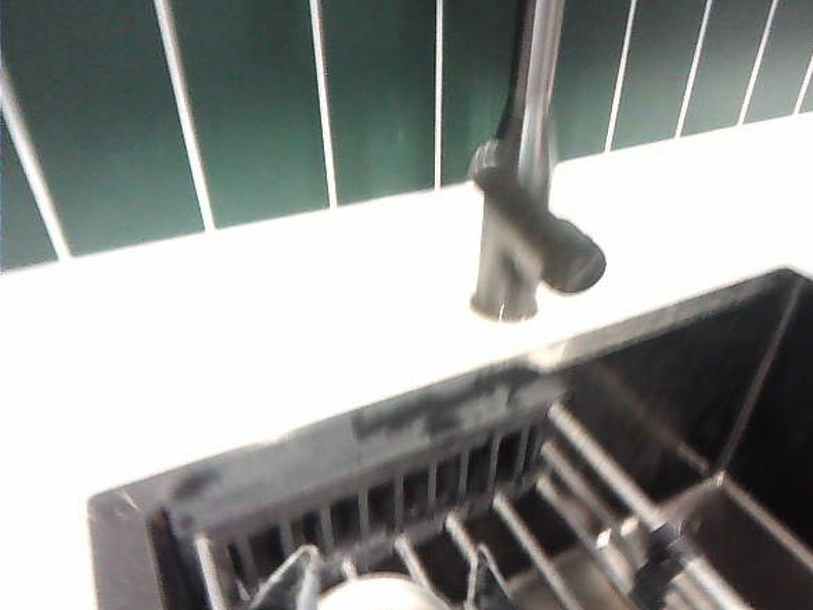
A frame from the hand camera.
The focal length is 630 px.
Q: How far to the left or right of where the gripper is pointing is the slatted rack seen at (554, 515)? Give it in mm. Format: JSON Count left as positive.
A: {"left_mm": -67}
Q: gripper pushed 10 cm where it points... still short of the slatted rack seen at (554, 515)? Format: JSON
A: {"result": true}
